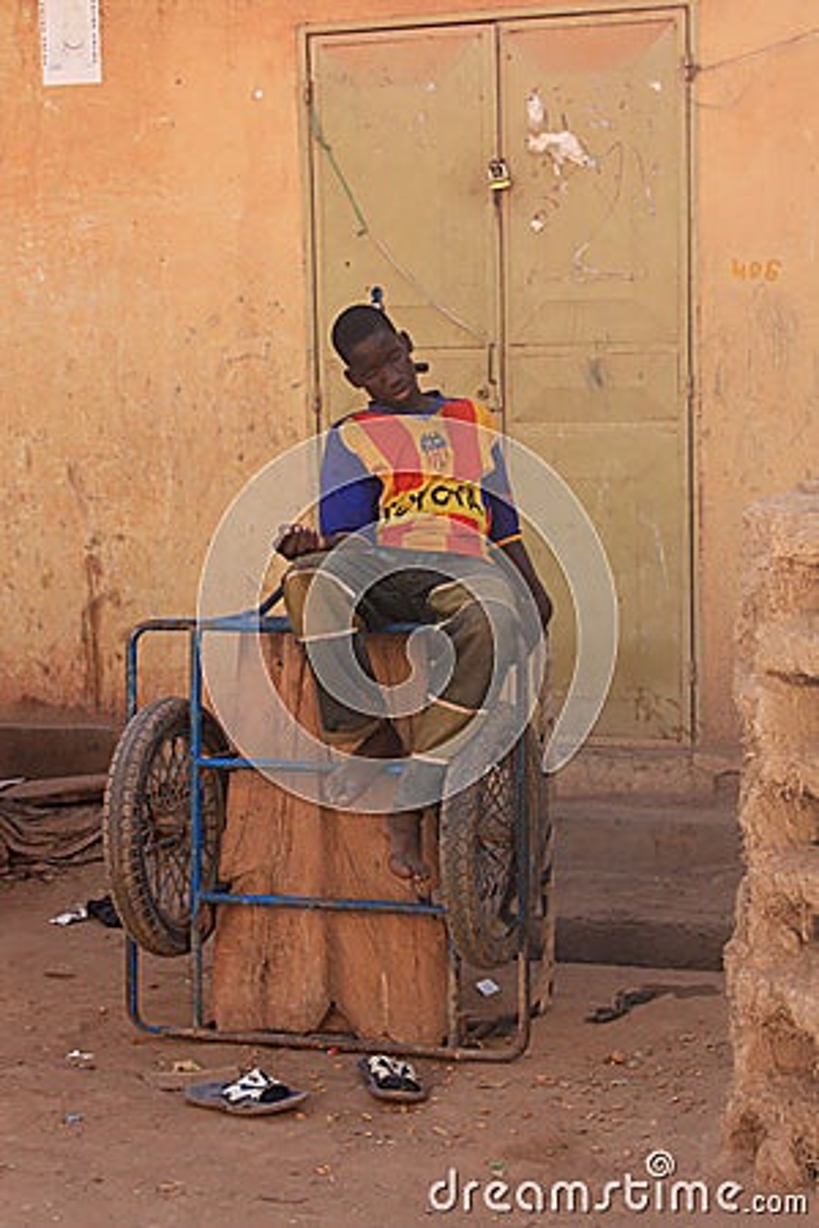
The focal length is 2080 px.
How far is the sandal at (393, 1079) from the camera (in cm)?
477.7
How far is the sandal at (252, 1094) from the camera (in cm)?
468.8
